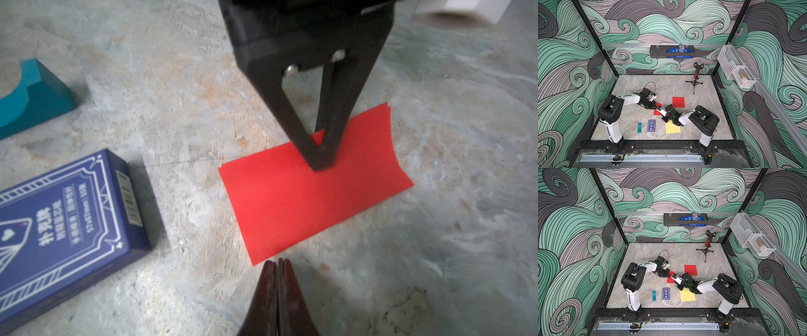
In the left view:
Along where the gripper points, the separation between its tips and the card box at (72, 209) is 1.1 centimetres.
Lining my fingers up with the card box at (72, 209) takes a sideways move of 10.1 centimetres to the left.
